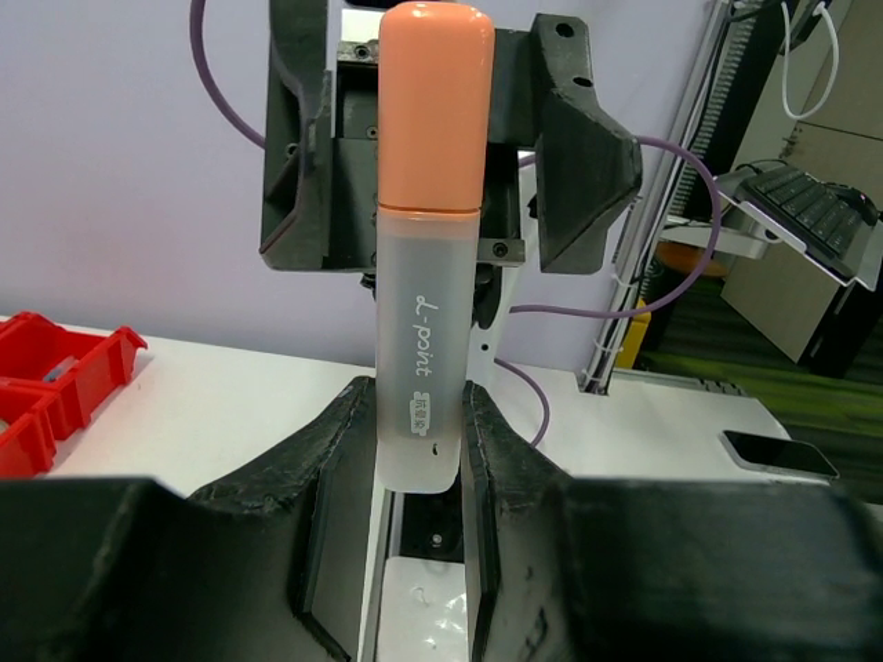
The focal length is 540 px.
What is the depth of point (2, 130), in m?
0.699
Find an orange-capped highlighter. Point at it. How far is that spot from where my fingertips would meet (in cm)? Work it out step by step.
Where the fingertips would meet: at (419, 396), depth ~ 14.9 cm
Orange-capped highlighter: at (436, 44), depth ~ 10.3 cm
Forward = object depth - fingertip depth = 10.3 - 14.9 = -4.6 cm
Right of the fingertips ~ 0.5 cm
Down from the fingertips ~ -7.2 cm
Straight-line distance = sqrt(forward**2 + right**2 + down**2) = sqrt((-4.6)**2 + 0.5**2 + (-7.2)**2) = 8.6 cm
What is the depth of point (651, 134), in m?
0.691
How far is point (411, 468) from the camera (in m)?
0.142
